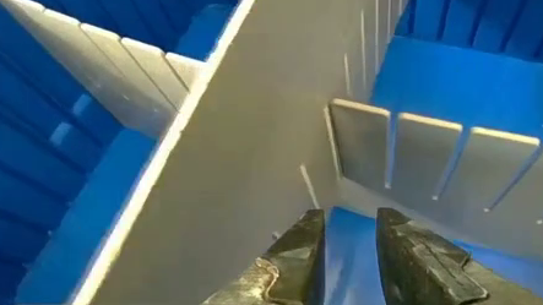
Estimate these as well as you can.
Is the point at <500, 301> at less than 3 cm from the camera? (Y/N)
N
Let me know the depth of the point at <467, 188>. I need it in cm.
Somewhere near 21 cm.
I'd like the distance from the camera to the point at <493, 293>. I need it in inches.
It's about 2 in away.
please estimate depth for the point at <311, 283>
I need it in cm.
Estimated at 7 cm.
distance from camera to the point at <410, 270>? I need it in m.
Somewhere near 0.07 m.
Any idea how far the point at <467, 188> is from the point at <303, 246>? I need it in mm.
About 164 mm apart.
